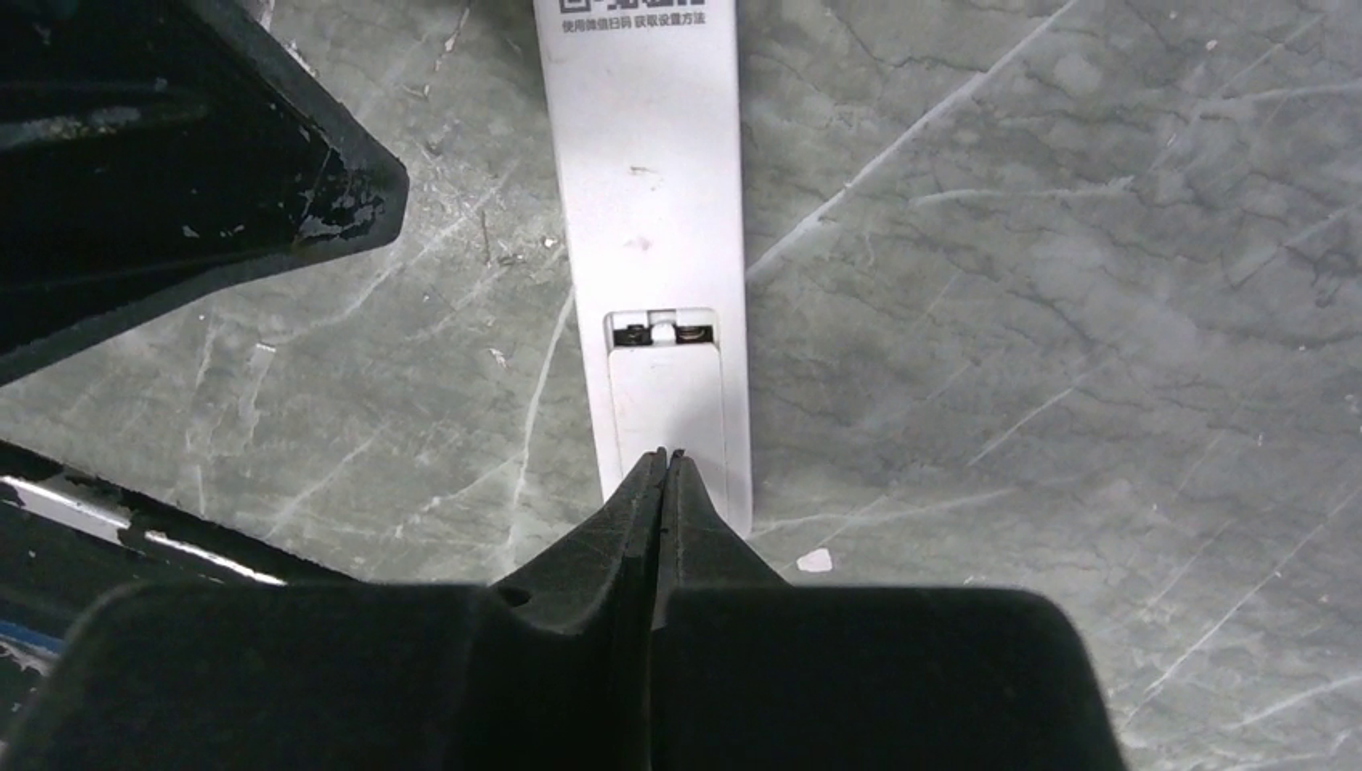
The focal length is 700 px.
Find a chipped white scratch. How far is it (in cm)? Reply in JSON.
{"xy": [962, 95], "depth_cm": 14.3}
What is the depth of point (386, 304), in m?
0.168
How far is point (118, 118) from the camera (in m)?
0.067
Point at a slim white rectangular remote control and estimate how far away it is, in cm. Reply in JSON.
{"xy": [640, 55], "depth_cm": 12.3}
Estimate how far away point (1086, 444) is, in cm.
17.7
